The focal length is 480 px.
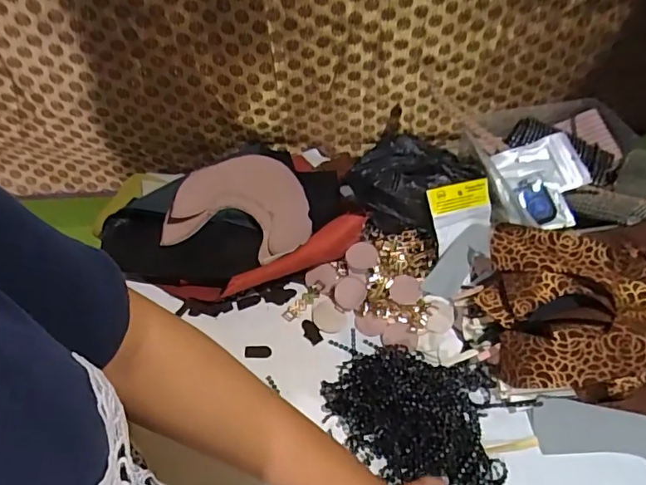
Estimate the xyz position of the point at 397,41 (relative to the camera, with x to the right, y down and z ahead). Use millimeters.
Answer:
(79, -233, 598)

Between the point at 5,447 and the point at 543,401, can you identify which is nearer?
the point at 5,447

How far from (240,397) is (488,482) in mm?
267

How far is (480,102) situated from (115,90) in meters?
0.481

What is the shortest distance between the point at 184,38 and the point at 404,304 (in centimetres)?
38.9

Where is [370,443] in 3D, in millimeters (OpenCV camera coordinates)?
(40, 189, 462)

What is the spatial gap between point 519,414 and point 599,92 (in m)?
0.454

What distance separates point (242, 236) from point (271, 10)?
9.97 inches

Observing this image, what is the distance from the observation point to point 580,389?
1.602ft

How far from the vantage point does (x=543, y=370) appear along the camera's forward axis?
1.588 feet

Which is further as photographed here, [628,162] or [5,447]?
[628,162]

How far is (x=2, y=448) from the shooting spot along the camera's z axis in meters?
0.142

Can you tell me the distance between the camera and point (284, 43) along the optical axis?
0.567 metres

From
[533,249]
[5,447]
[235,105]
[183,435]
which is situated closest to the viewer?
[5,447]

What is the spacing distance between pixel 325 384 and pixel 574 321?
23.4 centimetres

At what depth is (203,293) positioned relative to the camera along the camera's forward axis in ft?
1.722

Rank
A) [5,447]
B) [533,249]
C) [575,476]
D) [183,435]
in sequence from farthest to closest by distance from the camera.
1. [533,249]
2. [575,476]
3. [183,435]
4. [5,447]

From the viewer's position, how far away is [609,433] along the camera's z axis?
1.632ft

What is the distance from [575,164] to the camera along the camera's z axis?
63.6cm

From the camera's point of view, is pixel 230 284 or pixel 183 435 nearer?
pixel 183 435

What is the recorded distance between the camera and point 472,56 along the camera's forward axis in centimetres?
63.8

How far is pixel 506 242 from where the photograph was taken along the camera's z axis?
53.4 cm

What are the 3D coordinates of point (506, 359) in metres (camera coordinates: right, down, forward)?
(0.169, 0.114, 0.503)
